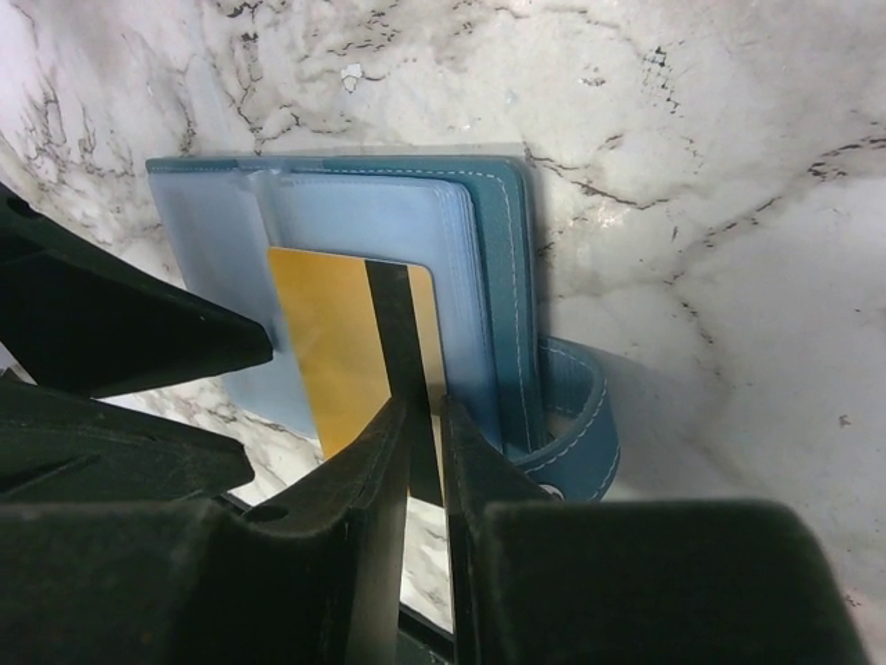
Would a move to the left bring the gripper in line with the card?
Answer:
Yes.
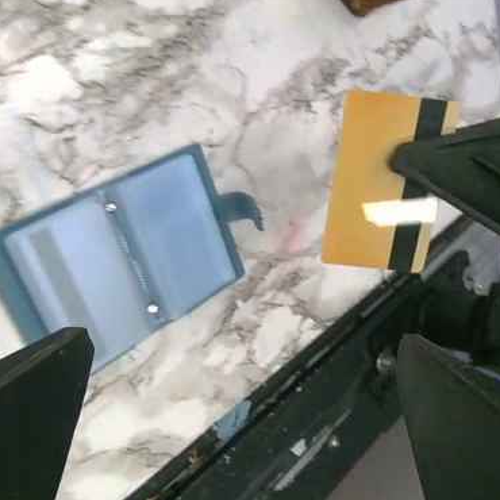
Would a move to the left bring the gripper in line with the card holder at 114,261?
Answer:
Yes.
